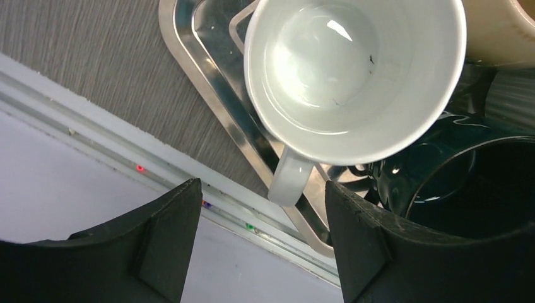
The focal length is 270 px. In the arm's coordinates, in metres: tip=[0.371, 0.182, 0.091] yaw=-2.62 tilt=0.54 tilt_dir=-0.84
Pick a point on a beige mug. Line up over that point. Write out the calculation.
Beige mug: at (500, 22)
Spot straight below the gripper: (275, 144)
Offset right in the image ≈ 0.094 m
Offset up in the image ≈ 0.080 m
Image right, in the arm's axes = (cos(yaw), sin(yaw)) = (cos(-2.62), sin(-2.62)) = (-0.867, -0.498)
Image up, in the arm's axes = (-sin(yaw), cos(yaw)) = (0.498, -0.867)
Move = offset right × image right + offset up × image up = 0.094 × (-0.867, -0.498) + 0.080 × (0.498, -0.867) = (-0.042, -0.116) m
New position = tip + move = (0.371, 0.182) + (-0.042, -0.116) = (0.329, 0.066) m
Length of the move = √((-0.042)² + (-0.116)²) = 0.123 m
Already lined up (within 0.02 m)? 0.123 ≥ 0.02, so no
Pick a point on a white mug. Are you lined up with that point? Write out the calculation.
White mug: at (353, 61)
Spot straight below the gripper: (275, 144)
Offset right in the image ≈ 0.053 m
Offset up in the image ≈ 0.063 m
Image right, in the arm's axes = (cos(yaw), sin(yaw)) = (cos(-2.62), sin(-2.62)) = (-0.867, -0.498)
Image up, in the arm's axes = (-sin(yaw), cos(yaw)) = (0.498, -0.867)
Move = offset right × image right + offset up × image up = 0.053 × (-0.867, -0.498) + 0.063 × (0.498, -0.867) = (-0.015, -0.081) m
New position = tip + move = (0.371, 0.182) + (-0.015, -0.081) = (0.356, 0.101) m
Length of the move = √((-0.015)² + (-0.081)²) = 0.082 m
Lined up (within 0.02 m)? 0.082 ≥ 0.02, so no
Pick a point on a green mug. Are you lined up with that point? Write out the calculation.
Green mug: at (453, 183)
Spot straight below the gripper: (275, 144)
Offset right in the image ≈ 0.137 m
Offset up in the image ≈ -0.025 m
Image right, in the arm's axes = (cos(yaw), sin(yaw)) = (cos(-2.62), sin(-2.62)) = (-0.867, -0.498)
Image up, in the arm's axes = (-sin(yaw), cos(yaw)) = (0.498, -0.867)
Move = offset right × image right + offset up × image up = 0.137 × (-0.867, -0.498) + (-0.025) × (0.498, -0.867) = (-0.131, -0.047) m
New position = tip + move = (0.371, 0.182) + (-0.131, -0.047) = (0.240, 0.135) m
Length of the move = √((-0.131)² + (-0.047)²) = 0.139 m
Lined up (within 0.02 m)? 0.139 ≥ 0.02, so no
